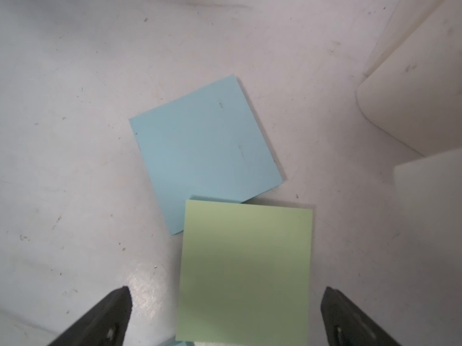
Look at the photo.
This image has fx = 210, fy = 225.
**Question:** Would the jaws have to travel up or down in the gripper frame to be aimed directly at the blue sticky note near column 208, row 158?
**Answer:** Go up.

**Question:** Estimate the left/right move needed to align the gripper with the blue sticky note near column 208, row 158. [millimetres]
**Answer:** Maybe 12 millimetres left.

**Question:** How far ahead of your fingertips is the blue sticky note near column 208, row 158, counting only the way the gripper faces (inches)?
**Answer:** 2.4 inches or so.

